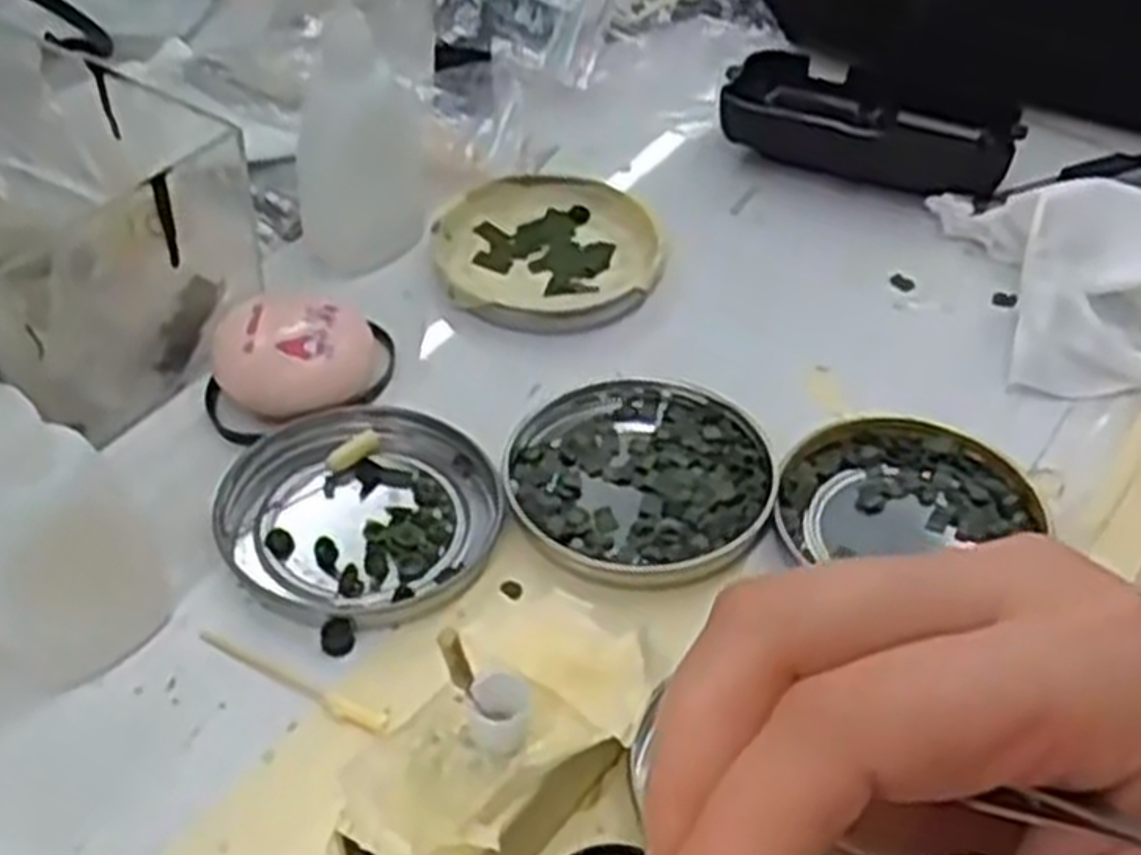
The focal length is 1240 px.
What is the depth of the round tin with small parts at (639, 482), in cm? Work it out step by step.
Edge pixels: (503, 482), (774, 482)
True size ≈ 8.1 cm
Apparent size = 774 - 503 = 271 px
Depth = focal length × true size / apparent size = 1240 × 8.1 / 271 = 37.1 cm
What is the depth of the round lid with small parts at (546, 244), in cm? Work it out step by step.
Edge pixels: (431, 249), (664, 249)
True size ≈ 8.3 cm
Apparent size = 664 - 431 = 233 px
Depth = focal length × true size / apparent size = 1240 × 8.3 / 233 = 44.2 cm
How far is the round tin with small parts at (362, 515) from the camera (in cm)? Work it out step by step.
Edge pixels: (211, 517), (503, 517)
True size ≈ 8.5 cm
Apparent size = 503 - 211 = 292 px
Depth = focal length × true size / apparent size = 1240 × 8.5 / 292 = 36.1 cm
